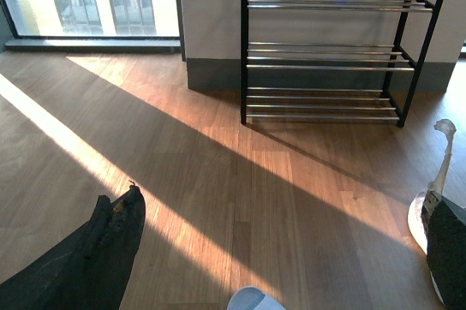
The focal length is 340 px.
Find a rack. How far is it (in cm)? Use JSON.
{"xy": [268, 103], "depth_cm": 112.4}
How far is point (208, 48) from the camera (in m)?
1.13
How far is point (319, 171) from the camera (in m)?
0.85
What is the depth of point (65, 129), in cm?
100.9
